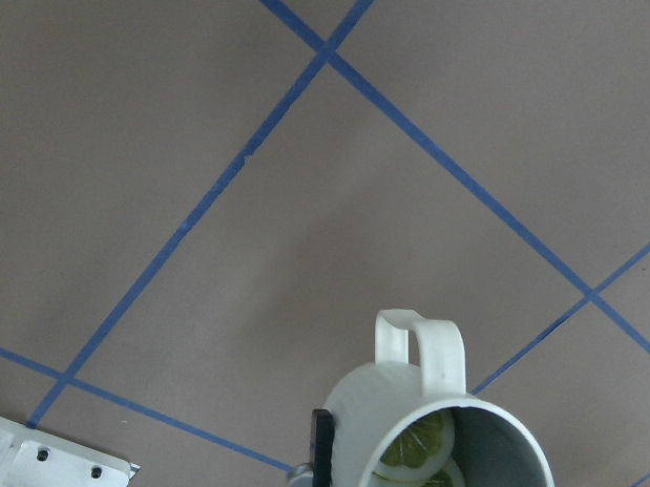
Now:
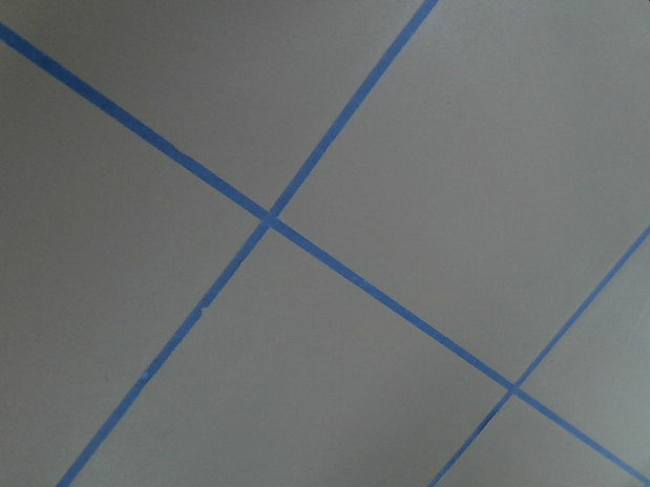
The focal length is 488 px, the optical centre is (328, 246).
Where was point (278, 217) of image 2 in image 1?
[337, 51]
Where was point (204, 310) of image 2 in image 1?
[247, 158]
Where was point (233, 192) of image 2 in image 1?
[286, 13]
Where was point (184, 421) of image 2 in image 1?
[224, 279]
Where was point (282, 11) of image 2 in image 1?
out of view
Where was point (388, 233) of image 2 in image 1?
[467, 86]
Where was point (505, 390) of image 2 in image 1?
[581, 295]
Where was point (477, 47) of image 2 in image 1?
out of view
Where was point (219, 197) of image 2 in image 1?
[269, 19]
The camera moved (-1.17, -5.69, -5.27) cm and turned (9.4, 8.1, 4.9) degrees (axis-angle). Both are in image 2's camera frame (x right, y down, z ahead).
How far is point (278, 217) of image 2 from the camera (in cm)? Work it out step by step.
In image 1: (337, 51)
Lens distortion: small
Without the rotation = (337, 51) rotated by (-9.4, -8.1, -4.9) degrees = (256, 140)
Disparity in y = 140 - 217 = -77 px
Pixels from centre = 140 - 246 = -106 px
Depth = (focal length * move down - pixels from centre * move ahead) / disparity = (488 * (-5.69) - (-106) * (-5.27)) / (-77) = (-2776.72 - 558.62) / (-77) = -3335.34 / (-77) = 43.3 cm
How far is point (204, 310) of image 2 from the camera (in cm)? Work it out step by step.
In image 1: (247, 158)
Lens distortion: small
Without the rotation = (247, 158) rotated by (-9.4, -8.1, -4.9) degrees = (172, 248)
Disparity in y = 248 - 310 = -62 px
Pixels from centre = 248 - 246 = 2 px
Depth = (focal length * move down - pixels from centre * move ahead) / disparity = (488 * (-5.69) - 2 * (-5.27)) / (-62) = (-2776.72 - (-10.54)) / (-62) = -2766.18 / (-62) = 44.6 cm
